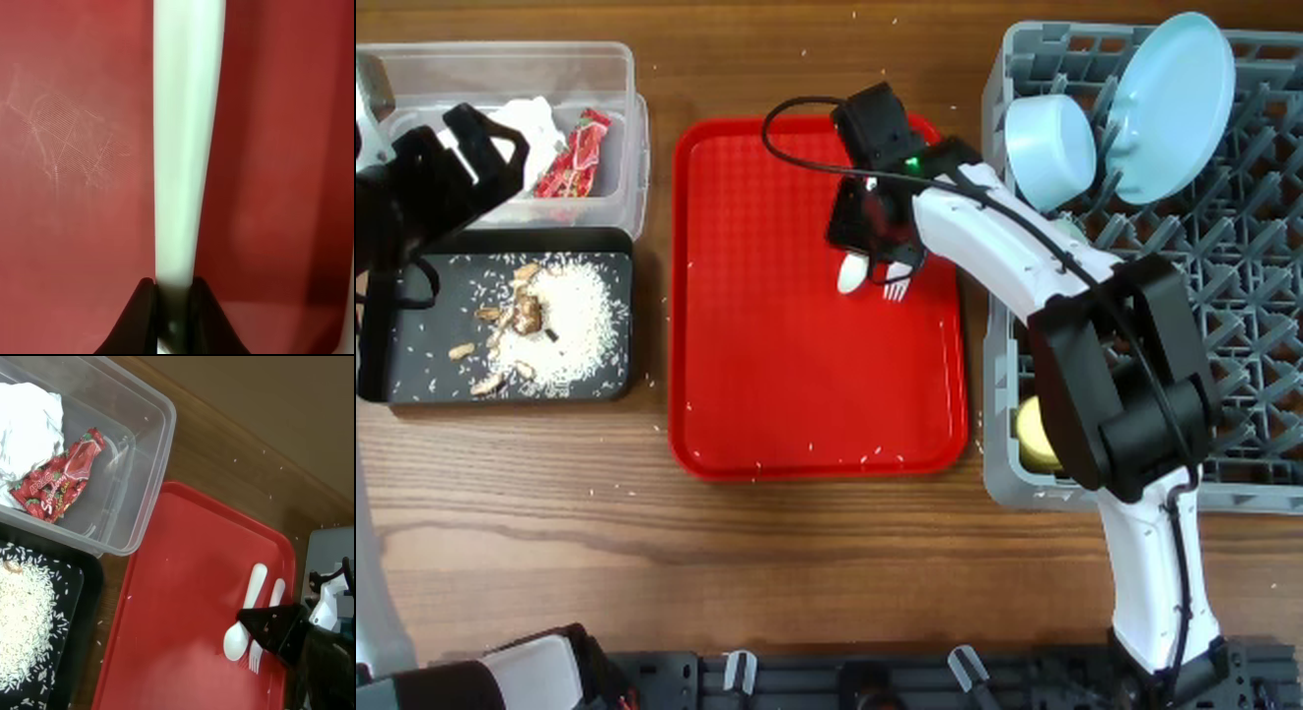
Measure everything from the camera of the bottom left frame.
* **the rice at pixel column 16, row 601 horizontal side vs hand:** left
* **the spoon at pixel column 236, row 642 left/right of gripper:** right
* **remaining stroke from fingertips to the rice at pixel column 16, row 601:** 7.8 inches
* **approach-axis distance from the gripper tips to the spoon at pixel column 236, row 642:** 10.5 inches
